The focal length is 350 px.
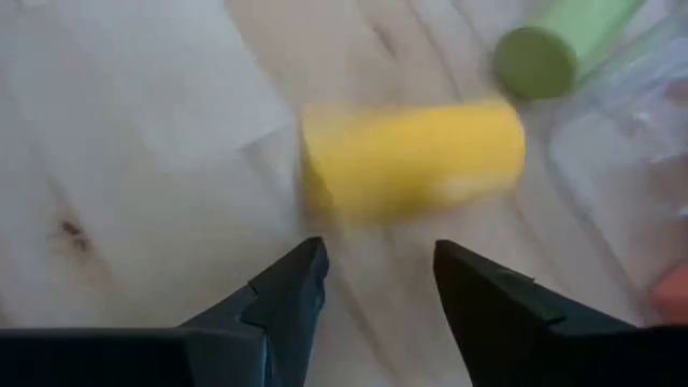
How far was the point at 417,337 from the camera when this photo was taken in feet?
0.367

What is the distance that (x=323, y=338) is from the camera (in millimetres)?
107

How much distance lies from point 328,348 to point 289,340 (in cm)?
3.9

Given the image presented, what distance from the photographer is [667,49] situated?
0.503ft

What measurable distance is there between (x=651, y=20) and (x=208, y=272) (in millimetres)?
210

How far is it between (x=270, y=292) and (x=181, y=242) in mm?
48

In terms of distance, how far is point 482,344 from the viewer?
0.078 metres

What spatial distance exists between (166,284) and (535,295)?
3.79 inches

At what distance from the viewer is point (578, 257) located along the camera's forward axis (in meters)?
0.128

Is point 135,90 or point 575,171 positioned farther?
point 575,171

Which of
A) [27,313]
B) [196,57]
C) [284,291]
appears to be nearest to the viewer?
[284,291]

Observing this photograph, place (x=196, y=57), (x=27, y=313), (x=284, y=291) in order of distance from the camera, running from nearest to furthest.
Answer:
1. (x=284, y=291)
2. (x=27, y=313)
3. (x=196, y=57)

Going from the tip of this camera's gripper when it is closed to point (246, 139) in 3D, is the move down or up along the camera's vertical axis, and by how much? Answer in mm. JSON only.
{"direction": "up", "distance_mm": 37}

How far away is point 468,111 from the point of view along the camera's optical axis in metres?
0.102

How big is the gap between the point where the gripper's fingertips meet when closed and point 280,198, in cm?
3.7

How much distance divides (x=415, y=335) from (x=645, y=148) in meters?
0.122

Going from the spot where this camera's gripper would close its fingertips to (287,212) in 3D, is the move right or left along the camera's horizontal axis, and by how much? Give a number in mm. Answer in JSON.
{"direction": "left", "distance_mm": 30}

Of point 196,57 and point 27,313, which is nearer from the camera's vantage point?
point 27,313

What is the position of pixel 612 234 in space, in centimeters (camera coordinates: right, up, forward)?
(10.0, -1.5, 13.2)

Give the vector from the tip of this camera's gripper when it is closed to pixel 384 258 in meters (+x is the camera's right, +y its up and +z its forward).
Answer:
(0.001, -0.002, 0.005)

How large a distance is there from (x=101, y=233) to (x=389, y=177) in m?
0.084

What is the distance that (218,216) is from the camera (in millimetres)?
107

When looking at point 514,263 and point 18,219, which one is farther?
point 514,263

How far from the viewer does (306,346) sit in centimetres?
8.7

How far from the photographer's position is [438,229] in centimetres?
11.9

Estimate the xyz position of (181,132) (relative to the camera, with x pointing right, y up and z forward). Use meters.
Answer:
(-0.053, 0.020, 0.109)

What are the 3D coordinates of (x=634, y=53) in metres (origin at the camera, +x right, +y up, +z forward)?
(0.123, 0.062, 0.150)
